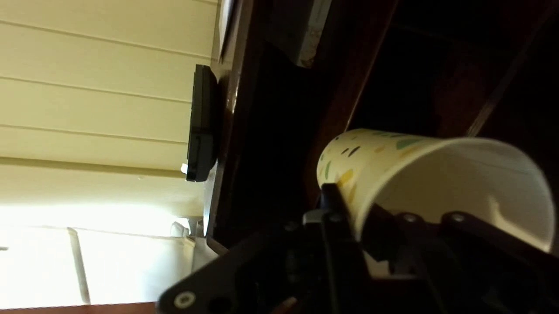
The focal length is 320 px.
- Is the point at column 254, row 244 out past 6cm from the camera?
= yep
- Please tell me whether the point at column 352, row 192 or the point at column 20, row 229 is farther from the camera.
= point at column 20, row 229
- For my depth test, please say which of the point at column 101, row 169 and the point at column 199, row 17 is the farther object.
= point at column 101, row 169
